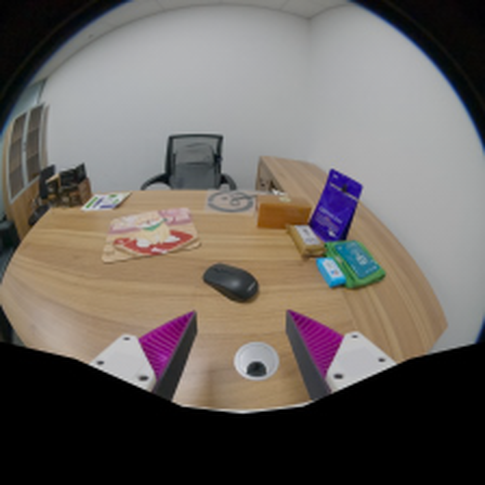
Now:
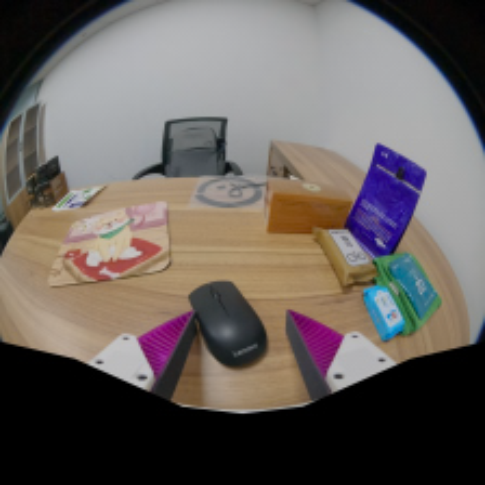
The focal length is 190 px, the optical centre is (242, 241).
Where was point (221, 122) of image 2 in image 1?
[218, 139]
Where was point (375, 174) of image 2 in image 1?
[329, 189]
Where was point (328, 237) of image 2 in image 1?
[294, 229]
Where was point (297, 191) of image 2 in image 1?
[276, 202]
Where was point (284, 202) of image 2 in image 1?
[268, 209]
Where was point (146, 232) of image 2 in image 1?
[179, 227]
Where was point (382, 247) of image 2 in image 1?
[332, 236]
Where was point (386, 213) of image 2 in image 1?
[335, 214]
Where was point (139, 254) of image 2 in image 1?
[178, 239]
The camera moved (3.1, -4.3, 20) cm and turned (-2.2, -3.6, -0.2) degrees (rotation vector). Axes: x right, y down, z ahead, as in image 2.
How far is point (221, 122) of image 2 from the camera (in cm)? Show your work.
Match in image 1: (218, 139)
Lens distortion: too large to triangulate
Depth ≈ 102.2 cm
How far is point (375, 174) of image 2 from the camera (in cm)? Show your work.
Match in image 1: (329, 189)
Lens distortion: too large to triangulate
Depth ≈ 26.9 cm
